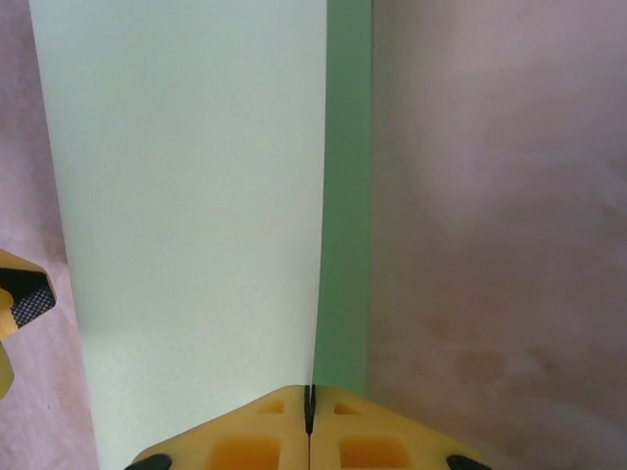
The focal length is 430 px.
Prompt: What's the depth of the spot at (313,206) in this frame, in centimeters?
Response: 9.6 cm

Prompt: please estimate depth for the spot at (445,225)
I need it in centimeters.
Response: 8.0 cm

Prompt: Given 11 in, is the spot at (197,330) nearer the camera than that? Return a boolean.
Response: True

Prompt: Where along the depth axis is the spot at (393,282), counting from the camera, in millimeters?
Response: 89 mm

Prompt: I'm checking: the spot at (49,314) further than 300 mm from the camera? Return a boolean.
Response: False

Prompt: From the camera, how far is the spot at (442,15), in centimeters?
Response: 7.6 cm

